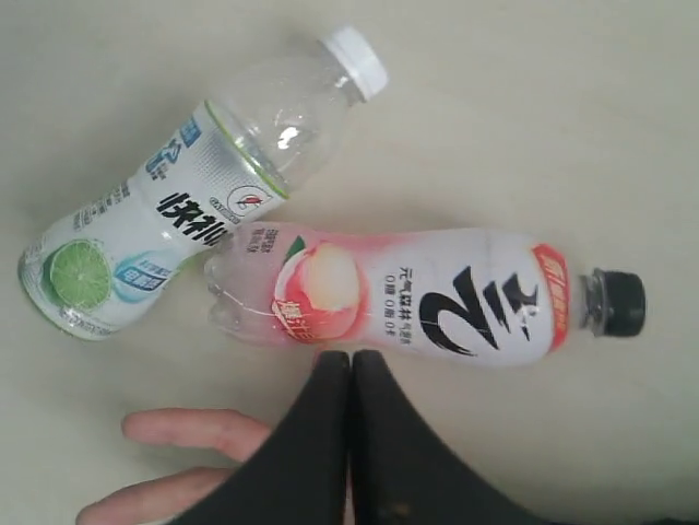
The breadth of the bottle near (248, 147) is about 0.06 m.
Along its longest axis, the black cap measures 0.03 m.
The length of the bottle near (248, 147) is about 0.23 m.
